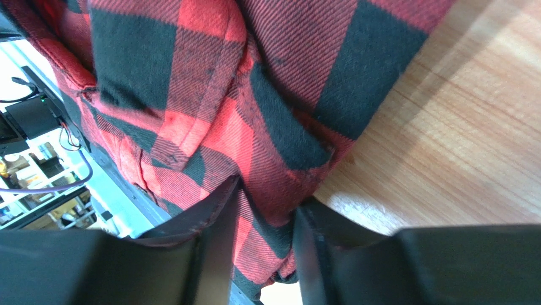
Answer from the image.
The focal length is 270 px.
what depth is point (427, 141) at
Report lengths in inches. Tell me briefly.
I'd estimate 3.6 inches.
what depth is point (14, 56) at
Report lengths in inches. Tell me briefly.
I'd estimate 20.1 inches.
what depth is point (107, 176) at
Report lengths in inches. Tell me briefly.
I'd estimate 20.3 inches.
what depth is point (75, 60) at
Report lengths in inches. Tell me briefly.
I'd estimate 8.0 inches.
